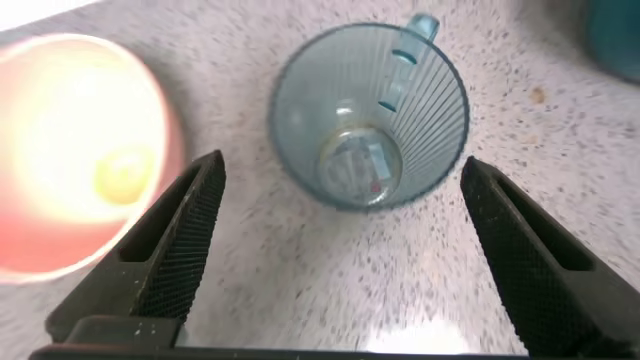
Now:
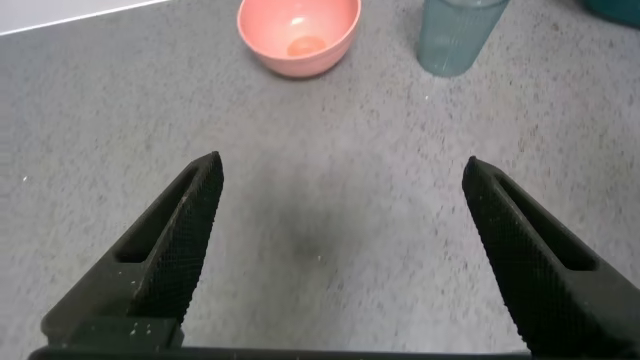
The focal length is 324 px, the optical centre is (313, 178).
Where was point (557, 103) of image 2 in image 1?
hidden
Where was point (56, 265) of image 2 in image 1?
out of view
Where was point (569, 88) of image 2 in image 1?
[562, 224]
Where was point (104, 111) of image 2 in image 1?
out of view
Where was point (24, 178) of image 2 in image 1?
out of view
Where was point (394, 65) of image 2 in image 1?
[272, 192]
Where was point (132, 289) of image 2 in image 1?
on the gripper
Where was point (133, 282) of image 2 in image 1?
on the gripper
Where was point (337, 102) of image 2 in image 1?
hidden
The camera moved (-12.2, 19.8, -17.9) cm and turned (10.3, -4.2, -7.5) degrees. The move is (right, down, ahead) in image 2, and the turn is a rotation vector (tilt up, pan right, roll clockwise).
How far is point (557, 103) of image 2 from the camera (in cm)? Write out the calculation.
Same point in image 1: hidden, so can't triangulate
Depth by eye ≈ 37.0 cm
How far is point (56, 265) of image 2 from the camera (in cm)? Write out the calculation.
Same point in image 1: out of view, so can't triangulate
Depth by eye ≈ 37.7 cm
